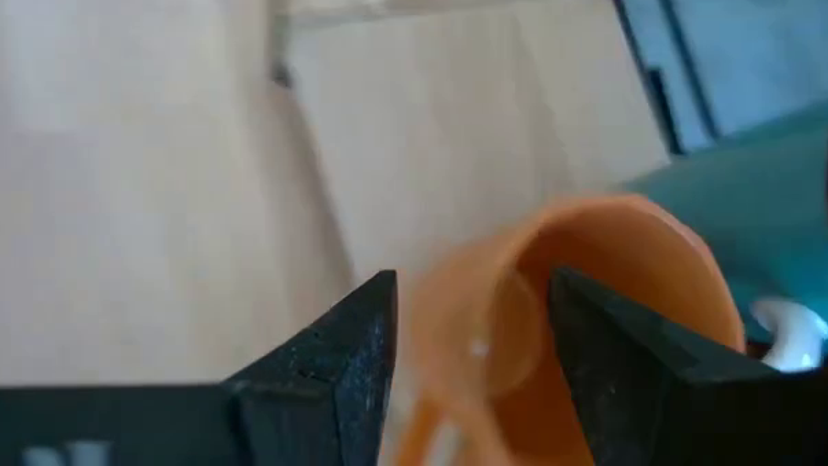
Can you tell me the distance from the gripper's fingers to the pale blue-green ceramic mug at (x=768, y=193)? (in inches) I estimate 4.0 inches.
